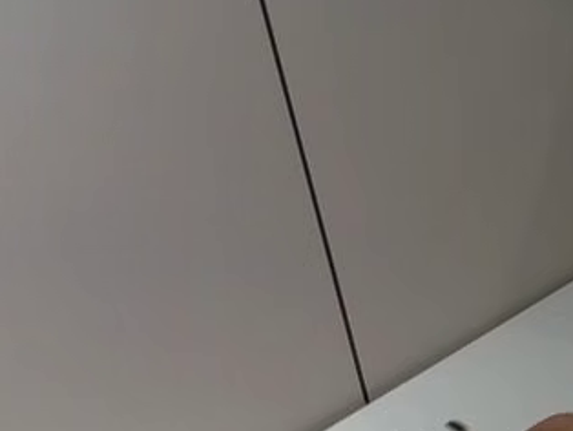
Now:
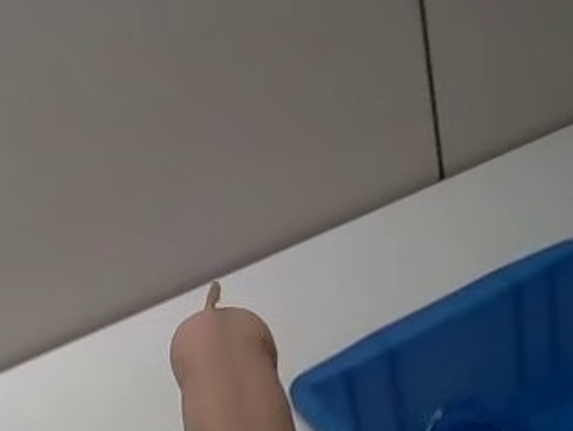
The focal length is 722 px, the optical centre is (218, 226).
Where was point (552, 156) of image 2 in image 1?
[471, 371]
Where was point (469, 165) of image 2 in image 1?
[392, 384]
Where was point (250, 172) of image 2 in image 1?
[167, 428]
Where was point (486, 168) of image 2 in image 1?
[408, 389]
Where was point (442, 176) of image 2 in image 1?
[366, 399]
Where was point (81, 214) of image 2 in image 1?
out of view
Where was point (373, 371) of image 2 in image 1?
out of view
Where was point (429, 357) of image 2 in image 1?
out of view
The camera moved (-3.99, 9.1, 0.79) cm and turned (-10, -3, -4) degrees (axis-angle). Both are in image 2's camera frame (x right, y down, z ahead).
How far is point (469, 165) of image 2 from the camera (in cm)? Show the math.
Same point in image 1: (392, 384)
Lens distortion: small
Without the rotation = (392, 384) rotated by (10, 3, 4) degrees = (421, 270)
Shift in y = 270 − 165 = 105 px
Pixels from centre = 270 − 226 = 44 px
Depth = (focal length × move down − pixels from centre × move ahead) / shift = (722 × 9.1 − 44 × 0.79) / 105 = (6570.2 − 34.76) / 105 = 6535.44 / 105 = 62.2 cm
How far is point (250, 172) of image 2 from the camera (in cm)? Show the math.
Same point in image 1: (167, 428)
Lens distortion: small
Without the rotation = (167, 428) rotated by (10, 3, 4) degrees = (197, 294)
Shift in y = 294 − 172 = 122 px
Pixels from centre = 294 − 226 = 68 px
Depth = (focal length × move down − pixels from centre × move ahead) / shift = (722 × 9.1 − 68 × 0.79) / 122 = (6570.2 − 53.72) / 122 = 6516.48 / 122 = 53.4 cm
